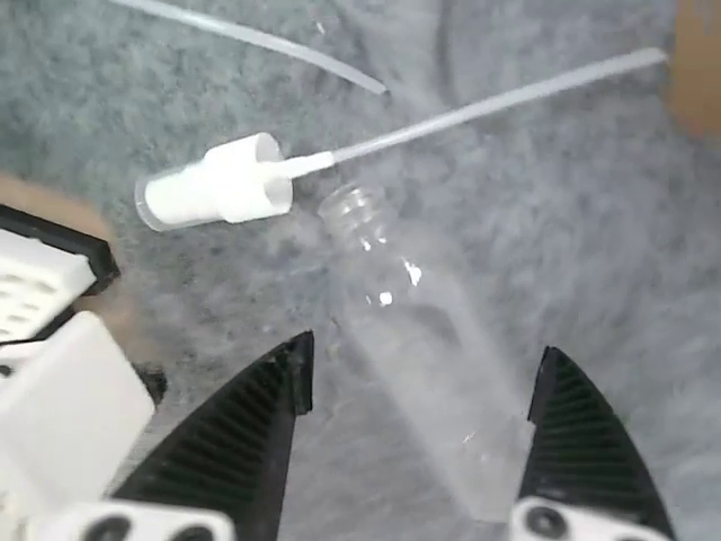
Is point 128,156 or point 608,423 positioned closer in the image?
point 608,423

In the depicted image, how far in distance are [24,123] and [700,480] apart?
0.903 feet

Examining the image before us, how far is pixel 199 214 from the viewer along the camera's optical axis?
161mm

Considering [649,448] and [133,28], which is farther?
[649,448]

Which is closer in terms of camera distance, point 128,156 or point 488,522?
point 128,156

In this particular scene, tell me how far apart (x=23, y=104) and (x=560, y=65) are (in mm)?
163

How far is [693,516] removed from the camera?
0.207m

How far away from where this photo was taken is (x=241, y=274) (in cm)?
18.0

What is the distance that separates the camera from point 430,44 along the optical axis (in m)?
0.145

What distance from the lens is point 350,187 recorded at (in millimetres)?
164

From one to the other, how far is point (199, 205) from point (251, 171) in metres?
0.022

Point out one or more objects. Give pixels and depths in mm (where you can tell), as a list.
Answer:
- clear bottle [420,326]
- grey felt [631,168]: 156 mm

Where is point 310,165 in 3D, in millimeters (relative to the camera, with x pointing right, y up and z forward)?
(-19, 33, 158)

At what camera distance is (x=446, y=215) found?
16.6 centimetres

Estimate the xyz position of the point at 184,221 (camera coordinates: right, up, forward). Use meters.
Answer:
(-0.061, 0.016, 0.167)

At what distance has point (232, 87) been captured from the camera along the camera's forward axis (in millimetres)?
153

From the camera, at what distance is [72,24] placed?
14.8cm

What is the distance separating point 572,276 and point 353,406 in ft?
0.314
